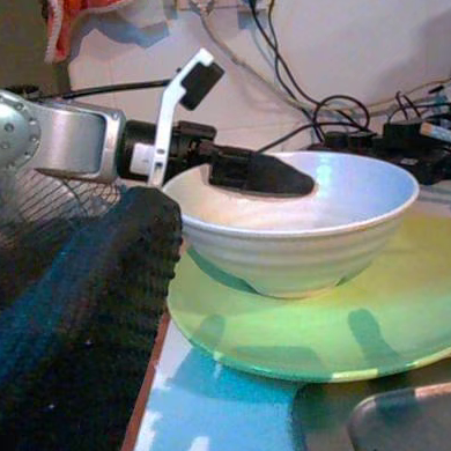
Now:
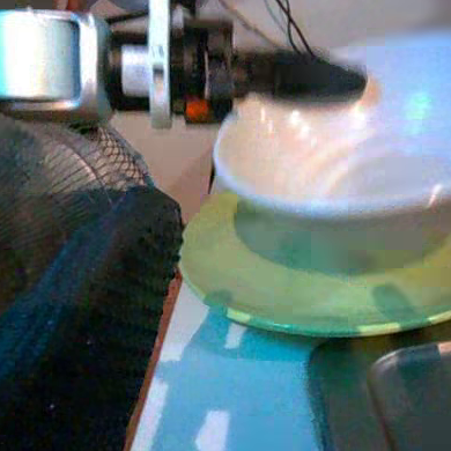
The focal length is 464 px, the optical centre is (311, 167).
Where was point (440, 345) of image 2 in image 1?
[416, 390]
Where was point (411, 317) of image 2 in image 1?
[390, 363]
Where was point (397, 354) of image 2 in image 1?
[375, 399]
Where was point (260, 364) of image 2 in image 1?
[246, 407]
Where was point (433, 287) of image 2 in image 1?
[410, 332]
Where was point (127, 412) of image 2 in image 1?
on the gripper
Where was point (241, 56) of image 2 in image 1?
moved
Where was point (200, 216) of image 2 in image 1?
[187, 254]
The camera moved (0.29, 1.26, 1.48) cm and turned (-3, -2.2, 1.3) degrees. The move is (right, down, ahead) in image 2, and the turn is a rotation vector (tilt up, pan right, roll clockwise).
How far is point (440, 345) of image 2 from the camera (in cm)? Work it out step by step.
Match in image 1: (416, 390)
Lens distortion: small
With the camera's turn undone = (416, 390) rotated by (3, 2.2, -1.3) degrees = (437, 360)
Parallax in y = 360 - 345 = 15 px
Pixels from centre = 360 - 167 = 193 px
Depth = (focal length * move down - pixels from centre * move ahead) / parallax = (464 * 1.26 - 193 * 1.48) / 15 = (584.64 - 285.64) / 15 = 299 / 15 = 19.9 cm
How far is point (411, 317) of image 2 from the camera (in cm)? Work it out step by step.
Match in image 1: (390, 363)
Lens distortion: small
With the camera's turn undone = (390, 363) rotated by (3, 2.2, -1.3) degrees = (411, 334)
Parallax in y = 334 - 317 = 17 px
Pixels from centre = 334 - 167 = 167 px
Depth = (focal length * move down - pixels from centre * move ahead) / parallax = (464 * 1.26 - 167 * 1.48) / 17 = (584.64 - 247.16) / 17 = 337.48 / 17 = 19.9 cm
